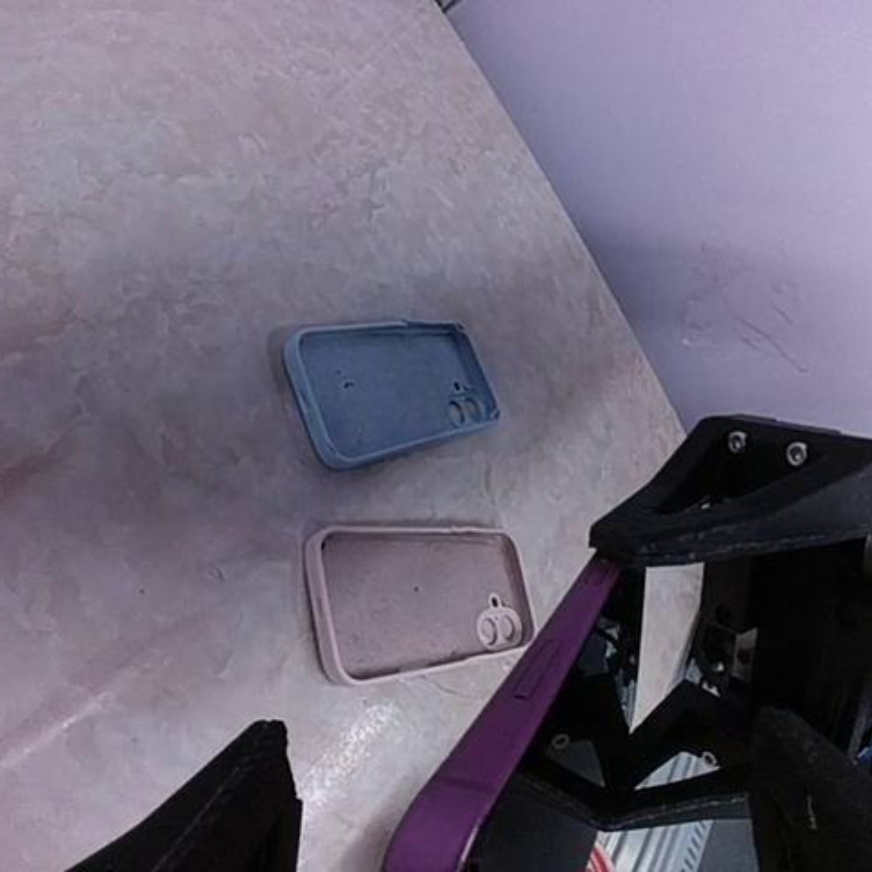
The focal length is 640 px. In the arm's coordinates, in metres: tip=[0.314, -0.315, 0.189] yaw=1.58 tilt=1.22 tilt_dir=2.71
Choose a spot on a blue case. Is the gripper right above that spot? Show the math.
Blue case: pixel (389, 389)
Where the gripper would land: (152, 747)
Gap right in the image ~ 0.095 m
Gap up in the image ~ 0.211 m
Image right, in the arm's axes = (cos(yaw), sin(yaw)) = (cos(1.58), sin(1.58)) = (-0.009, 1.000)
Image up, in the arm's axes = (-sin(yaw), cos(yaw)) = (-1.000, -0.009)
Move = gap right * image right + gap up * image up = 0.095 * (-0.009, 1.000) + 0.211 * (-1.000, -0.009) = (-0.212, 0.093) m
New position = tip + move = (0.314, -0.315) + (-0.212, 0.093) = (0.102, -0.222) m
Length of the move = sqrt((-0.212)**2 + 0.093**2) = 0.232 m
Lined up (within 0.02 m)? 0.232 >= 0.02, so no
